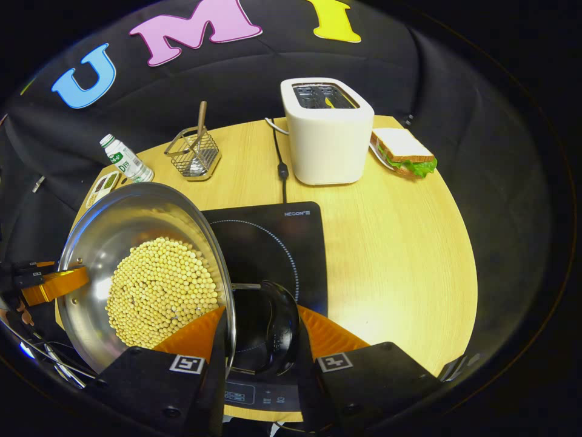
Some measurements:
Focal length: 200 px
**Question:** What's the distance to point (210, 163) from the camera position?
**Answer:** 39.5 centimeters.

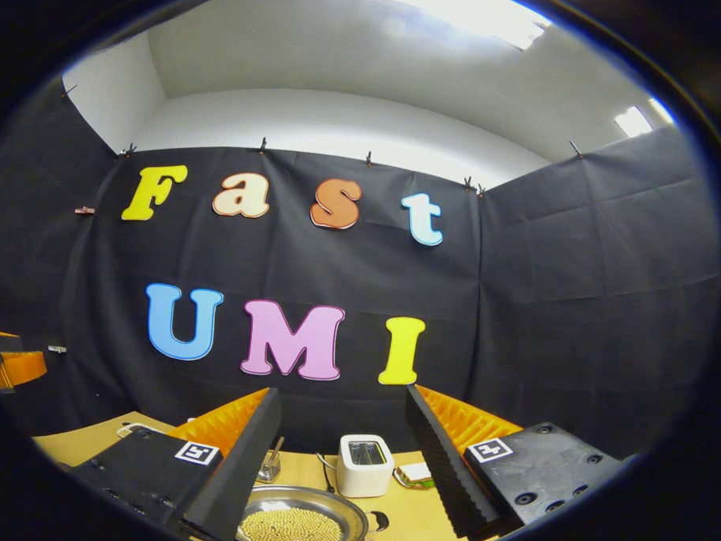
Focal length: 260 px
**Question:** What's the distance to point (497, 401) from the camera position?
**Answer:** 80.7 centimeters.

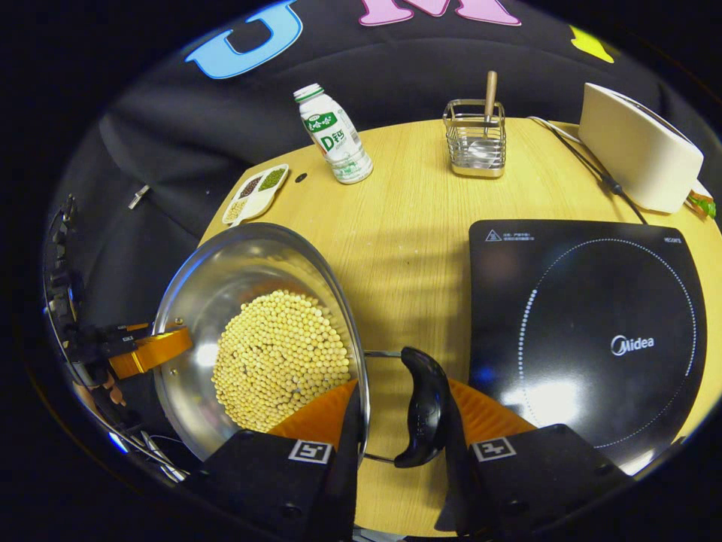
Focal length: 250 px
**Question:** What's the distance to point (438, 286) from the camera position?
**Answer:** 24.4 centimeters.

